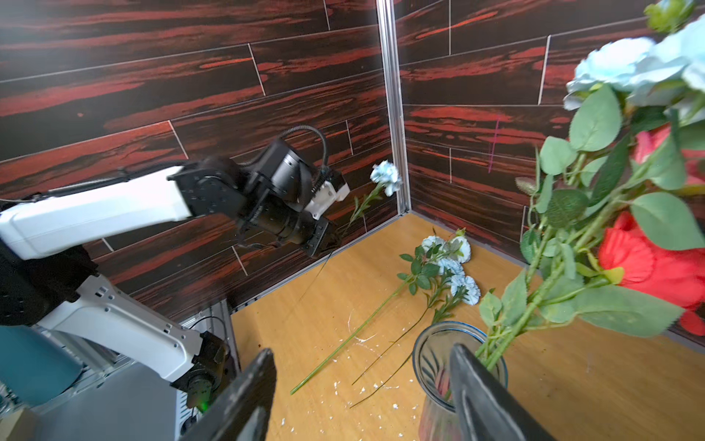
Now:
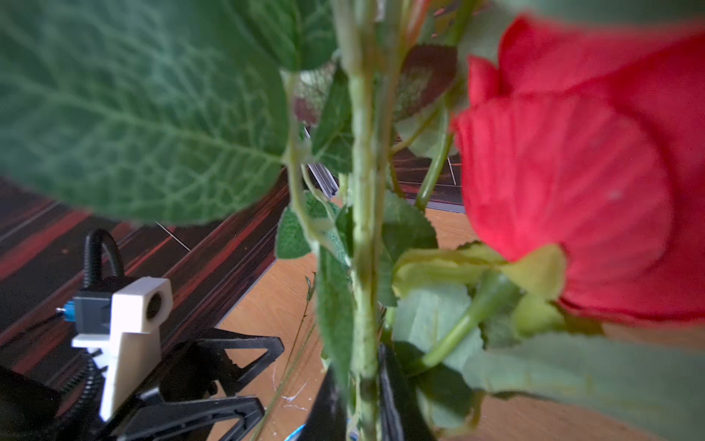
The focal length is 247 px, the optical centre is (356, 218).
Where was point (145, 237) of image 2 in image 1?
hidden
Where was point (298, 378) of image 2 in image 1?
[368, 331]
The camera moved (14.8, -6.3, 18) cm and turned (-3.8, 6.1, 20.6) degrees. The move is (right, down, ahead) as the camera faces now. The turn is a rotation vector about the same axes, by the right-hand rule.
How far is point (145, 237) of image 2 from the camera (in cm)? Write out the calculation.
Same point in image 1: hidden, so can't triangulate
Estimated depth ≈ 56.6 cm
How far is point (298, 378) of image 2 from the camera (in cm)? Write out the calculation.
Same point in image 1: (368, 331)
Lens distortion: small, but non-square pixels can throw off triangulation
Estimated depth ≈ 43.2 cm
